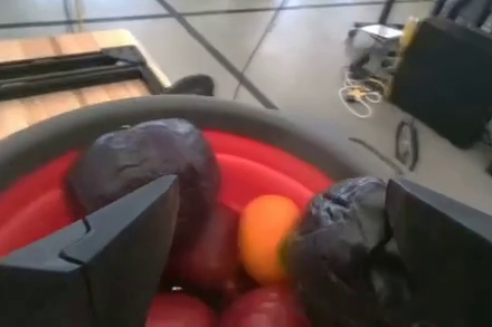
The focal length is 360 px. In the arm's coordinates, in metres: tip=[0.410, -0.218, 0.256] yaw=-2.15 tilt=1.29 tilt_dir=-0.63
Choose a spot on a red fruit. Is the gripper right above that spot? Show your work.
Red fruit: at (266, 308)
Where the gripper would land: (253, 296)
Offset right in the picture ≈ 0.005 m
Offset up in the picture ≈ -0.006 m
Picture right, in the arm's axes = (cos(yaw), sin(yaw)) = (cos(-2.15), sin(-2.15)) = (-0.547, -0.837)
Picture up, in the arm's axes = (-sin(yaw), cos(yaw)) = (0.837, -0.547)
Move = offset right · picture right + offset up · picture up = 0.005 · (-0.547, -0.837) + (-0.006) · (0.837, -0.547) = (-0.008, -0.001) m
Goal = tip + move = (0.410, -0.218) + (-0.008, -0.001) = (0.402, -0.219) m
Distance to move = √((-0.008)² + (-0.001)²) = 0.008 m
Lined up (within 0.02 m)? 0.008 < 0.02, so yes
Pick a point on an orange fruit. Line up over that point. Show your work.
Orange fruit: at (272, 213)
Where the gripper would land: (253, 296)
Offset right in the picture ≈ 0.006 m
Offset up in the picture ≈ 0.031 m
Picture right, in the arm's axes = (cos(yaw), sin(yaw)) = (cos(-2.15), sin(-2.15)) = (-0.547, -0.837)
Picture up, in the arm's axes = (-sin(yaw), cos(yaw)) = (0.837, -0.547)
Move = offset right · picture right + offset up · picture up = 0.006 · (-0.547, -0.837) + 0.031 · (0.837, -0.547) = (0.023, -0.022) m
Goal = tip + move = (0.410, -0.218) + (0.023, -0.022) = (0.433, -0.240) m
Distance to move = √(0.023² + (-0.022)²) = 0.032 m
Already lined up (within 0.02 m)? 0.032 ≥ 0.02, so no
